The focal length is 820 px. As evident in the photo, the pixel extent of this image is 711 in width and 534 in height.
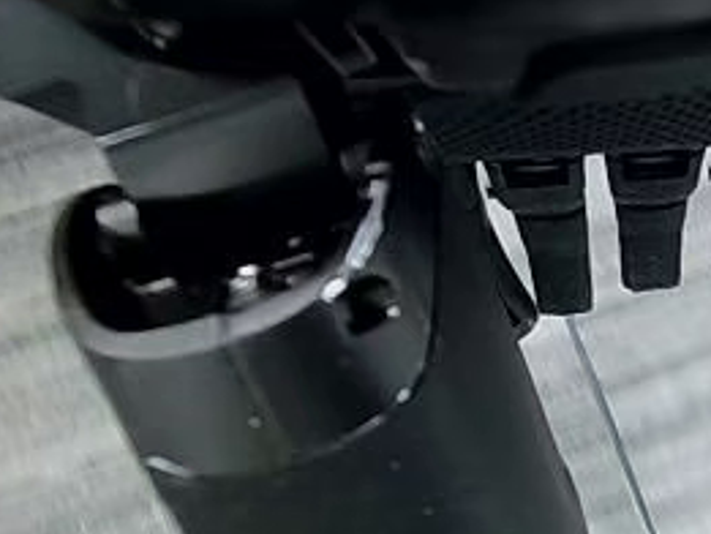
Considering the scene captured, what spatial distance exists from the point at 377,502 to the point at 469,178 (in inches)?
1.15

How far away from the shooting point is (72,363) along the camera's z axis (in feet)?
2.028

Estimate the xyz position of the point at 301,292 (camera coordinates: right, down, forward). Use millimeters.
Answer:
(-4, 2, 62)

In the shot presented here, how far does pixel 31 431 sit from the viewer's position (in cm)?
61.0

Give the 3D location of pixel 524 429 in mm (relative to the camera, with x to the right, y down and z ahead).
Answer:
(15, 15, 75)

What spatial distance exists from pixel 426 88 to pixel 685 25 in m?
0.018

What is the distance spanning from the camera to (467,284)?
0.229 feet

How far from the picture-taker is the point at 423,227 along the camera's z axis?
66 mm

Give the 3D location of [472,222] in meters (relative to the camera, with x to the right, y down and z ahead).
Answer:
(0.010, -0.004, 0.074)

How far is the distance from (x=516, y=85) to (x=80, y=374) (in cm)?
59.7

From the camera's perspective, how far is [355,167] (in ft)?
0.210

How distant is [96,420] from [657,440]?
15.04 inches

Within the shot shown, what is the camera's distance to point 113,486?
591mm

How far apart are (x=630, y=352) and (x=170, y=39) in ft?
1.783

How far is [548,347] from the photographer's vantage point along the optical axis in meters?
0.567

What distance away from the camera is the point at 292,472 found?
67 mm

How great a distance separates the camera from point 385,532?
0.230ft
